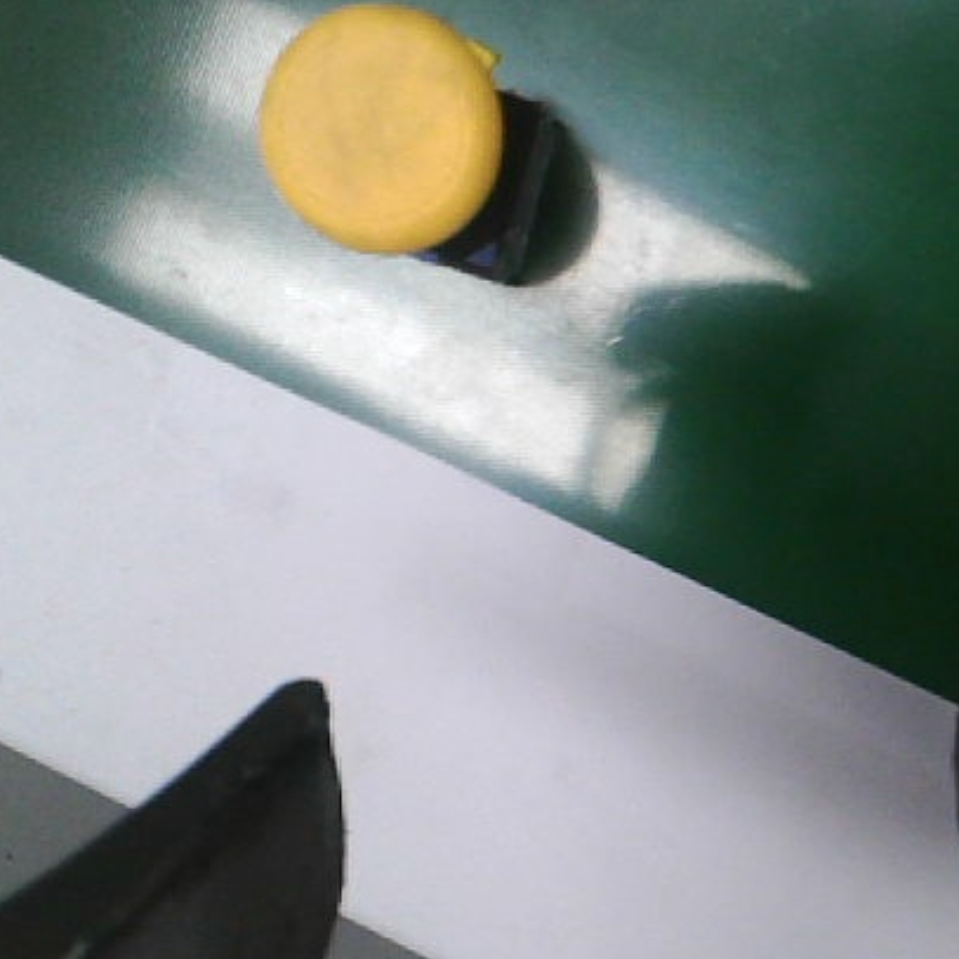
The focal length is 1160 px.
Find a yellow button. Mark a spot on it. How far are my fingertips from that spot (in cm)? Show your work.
Where the fingertips would meet: at (666, 760), depth ≈ 11.7 cm
Yellow button: at (378, 102), depth ≈ 17.0 cm
Forward = object depth − fingertip depth = 17.0 − 11.7 = 5.3 cm
Right of the fingertips ≈ -4.1 cm
Down from the fingertips ≈ -8.2 cm
Distance = √(forward² + right² + down²) = √(5.3² + (-4.1)² + (-8.2)²) = 10.6 cm
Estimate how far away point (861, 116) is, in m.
0.240
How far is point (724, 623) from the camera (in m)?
0.326
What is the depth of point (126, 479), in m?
0.334
